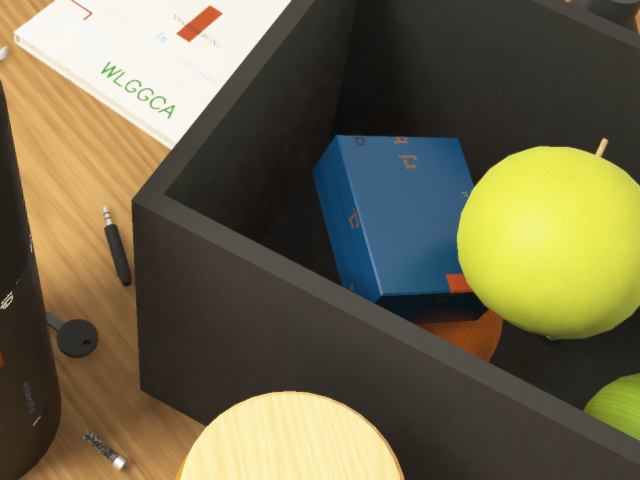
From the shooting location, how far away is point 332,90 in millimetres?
613

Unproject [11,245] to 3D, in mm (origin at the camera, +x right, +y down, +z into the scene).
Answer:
(-111, 2, 405)

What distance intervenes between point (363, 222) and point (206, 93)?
0.716ft

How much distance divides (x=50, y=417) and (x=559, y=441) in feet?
0.817

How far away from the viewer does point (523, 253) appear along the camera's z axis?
0.431 meters

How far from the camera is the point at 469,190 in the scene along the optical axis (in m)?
0.521

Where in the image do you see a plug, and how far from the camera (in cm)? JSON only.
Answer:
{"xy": [117, 249], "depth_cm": 60.9}

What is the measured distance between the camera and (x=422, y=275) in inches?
19.11

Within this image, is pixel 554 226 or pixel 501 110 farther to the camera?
pixel 501 110

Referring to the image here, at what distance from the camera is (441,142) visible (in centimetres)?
53.0

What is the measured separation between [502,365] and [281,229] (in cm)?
14.4

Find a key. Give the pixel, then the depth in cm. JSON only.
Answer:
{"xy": [74, 336], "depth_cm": 58.2}

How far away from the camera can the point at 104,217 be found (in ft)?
2.044

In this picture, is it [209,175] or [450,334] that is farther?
[450,334]

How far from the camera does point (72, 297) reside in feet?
1.964

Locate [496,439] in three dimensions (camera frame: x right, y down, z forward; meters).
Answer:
(0.068, 0.077, 0.432)

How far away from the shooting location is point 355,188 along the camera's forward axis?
496 mm

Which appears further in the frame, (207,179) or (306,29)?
(306,29)

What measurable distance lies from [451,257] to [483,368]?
95mm
